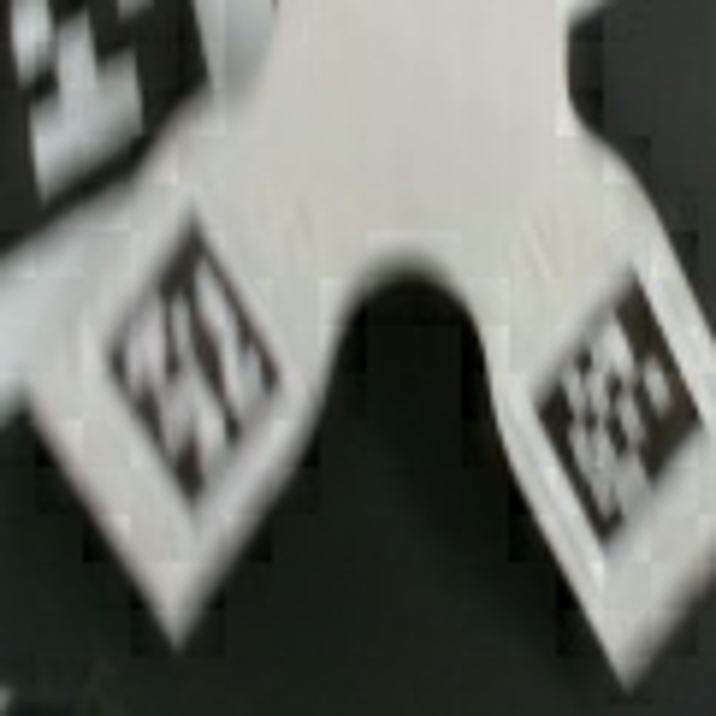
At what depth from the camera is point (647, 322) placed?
0.446 feet

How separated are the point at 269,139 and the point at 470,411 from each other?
48 millimetres

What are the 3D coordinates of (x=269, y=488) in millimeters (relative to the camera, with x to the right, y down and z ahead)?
(-15, 12, 162)

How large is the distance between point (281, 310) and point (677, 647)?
75 millimetres

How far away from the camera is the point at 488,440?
16.1cm

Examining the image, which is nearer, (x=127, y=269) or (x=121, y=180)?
(x=127, y=269)

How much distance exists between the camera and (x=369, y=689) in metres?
0.158

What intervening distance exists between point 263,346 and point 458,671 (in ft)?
0.153

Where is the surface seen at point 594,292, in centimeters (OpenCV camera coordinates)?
(3.5, -0.5, 13.5)

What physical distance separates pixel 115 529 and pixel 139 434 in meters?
0.010

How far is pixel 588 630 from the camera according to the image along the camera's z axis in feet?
0.517

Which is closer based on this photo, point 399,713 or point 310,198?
point 310,198

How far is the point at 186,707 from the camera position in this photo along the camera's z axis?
16.0cm

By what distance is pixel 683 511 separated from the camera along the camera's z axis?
14.3 centimetres

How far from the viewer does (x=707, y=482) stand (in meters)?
0.142

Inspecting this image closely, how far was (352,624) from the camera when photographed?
6.28 inches

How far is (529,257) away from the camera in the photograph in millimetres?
135

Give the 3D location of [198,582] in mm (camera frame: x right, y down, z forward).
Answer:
(-25, 20, 153)

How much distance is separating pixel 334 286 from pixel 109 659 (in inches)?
2.14

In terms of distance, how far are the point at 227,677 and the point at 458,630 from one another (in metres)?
0.038
